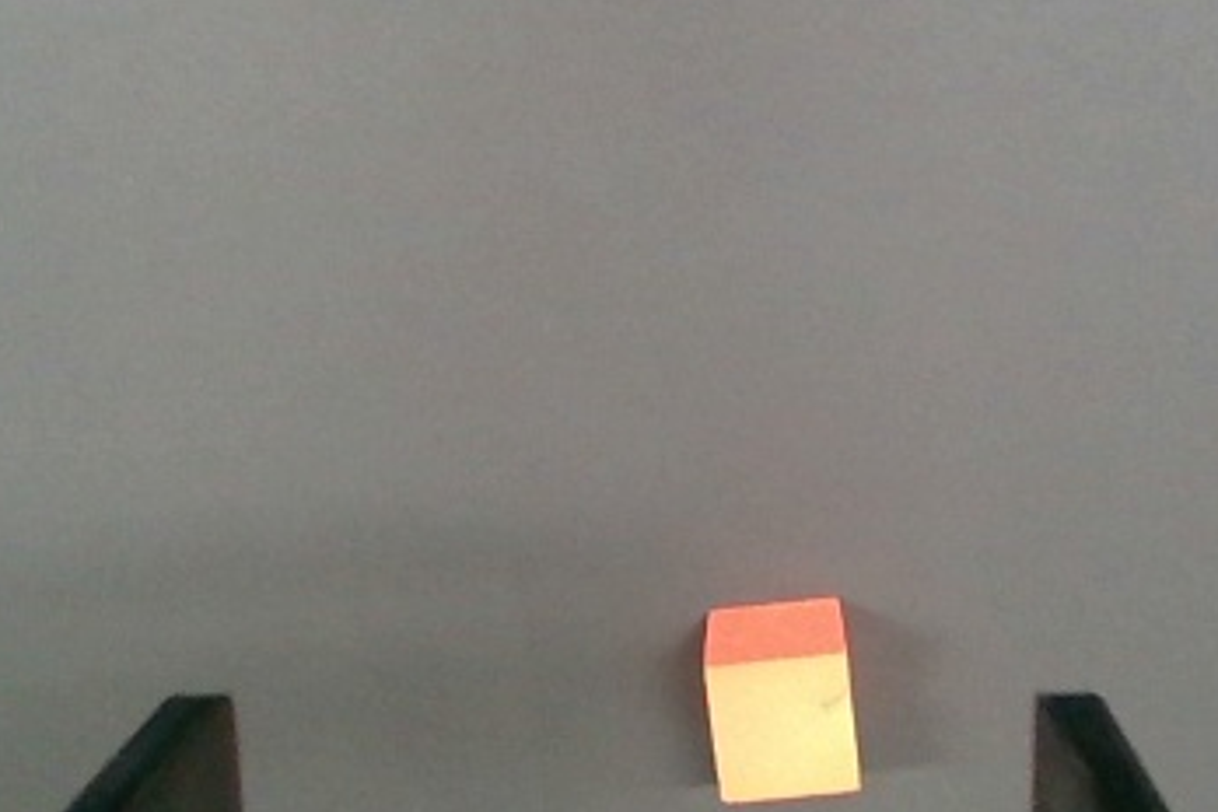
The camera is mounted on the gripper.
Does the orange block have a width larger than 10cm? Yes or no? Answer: No.
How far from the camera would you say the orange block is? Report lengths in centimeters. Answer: 56.9cm.
